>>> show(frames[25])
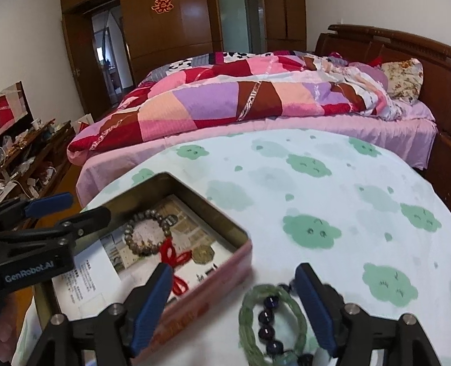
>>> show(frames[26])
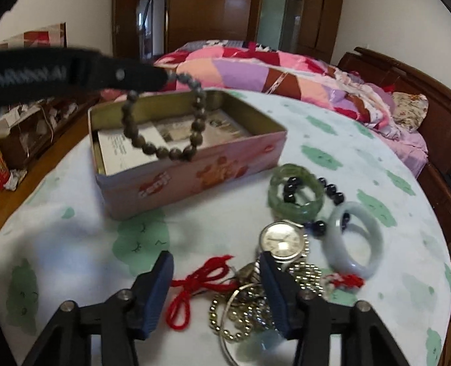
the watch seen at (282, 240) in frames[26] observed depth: 13.9 cm
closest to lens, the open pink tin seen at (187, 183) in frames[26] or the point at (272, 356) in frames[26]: the point at (272, 356) in frames[26]
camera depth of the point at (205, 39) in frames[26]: 254.1 cm
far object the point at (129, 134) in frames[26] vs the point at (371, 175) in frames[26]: the point at (371, 175) in frames[26]
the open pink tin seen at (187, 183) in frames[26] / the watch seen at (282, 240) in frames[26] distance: 8.9 cm
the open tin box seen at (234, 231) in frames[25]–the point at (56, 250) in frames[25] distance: 14.1 cm
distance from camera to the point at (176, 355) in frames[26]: 8.4 cm
